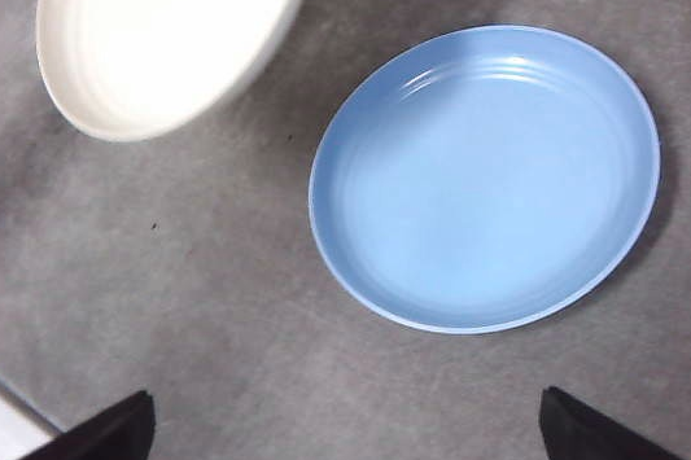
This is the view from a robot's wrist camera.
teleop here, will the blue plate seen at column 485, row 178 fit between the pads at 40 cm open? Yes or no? yes
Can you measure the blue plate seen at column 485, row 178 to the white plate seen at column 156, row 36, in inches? 8.5 in
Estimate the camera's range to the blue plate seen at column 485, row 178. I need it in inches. 14.1 in
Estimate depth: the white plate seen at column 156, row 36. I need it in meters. 0.353 m
